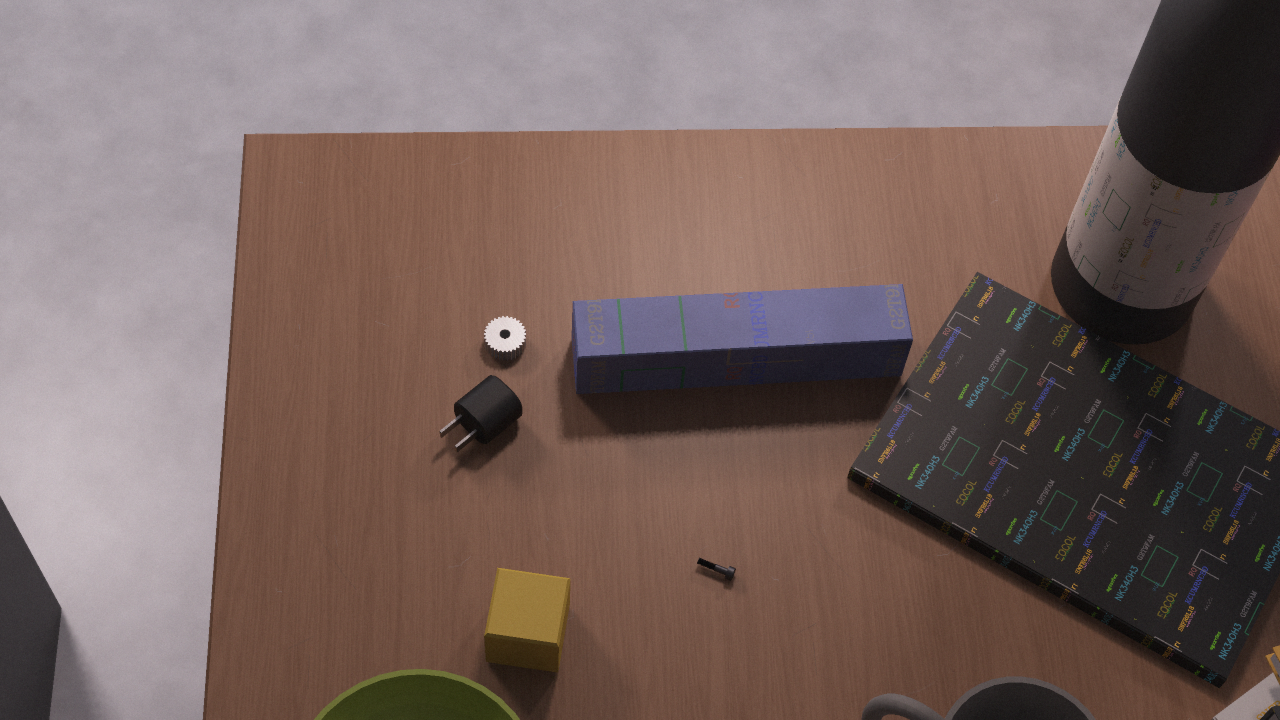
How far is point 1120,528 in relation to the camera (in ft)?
3.509

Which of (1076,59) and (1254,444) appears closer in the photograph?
(1254,444)

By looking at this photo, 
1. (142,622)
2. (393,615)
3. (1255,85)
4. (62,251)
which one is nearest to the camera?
(1255,85)

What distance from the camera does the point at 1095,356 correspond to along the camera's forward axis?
1125 mm

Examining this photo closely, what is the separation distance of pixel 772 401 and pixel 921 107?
1138mm

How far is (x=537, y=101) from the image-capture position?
7.096 feet

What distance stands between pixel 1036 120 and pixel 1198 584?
1.201m

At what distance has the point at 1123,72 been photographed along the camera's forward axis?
2.221 metres

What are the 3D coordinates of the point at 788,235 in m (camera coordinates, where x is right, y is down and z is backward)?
(0.090, -0.075, -1.172)

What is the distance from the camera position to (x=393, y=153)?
3.903 ft

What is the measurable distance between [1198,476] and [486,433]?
400 mm

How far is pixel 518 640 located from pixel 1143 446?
374 mm

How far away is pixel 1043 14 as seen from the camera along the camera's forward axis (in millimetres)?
2259

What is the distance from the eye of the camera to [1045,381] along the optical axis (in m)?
1.115

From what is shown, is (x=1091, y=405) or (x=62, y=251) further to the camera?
(x=62, y=251)

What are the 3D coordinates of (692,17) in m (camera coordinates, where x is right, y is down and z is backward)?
(0.061, -0.395, -2.234)

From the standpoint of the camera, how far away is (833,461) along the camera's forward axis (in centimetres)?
109.6
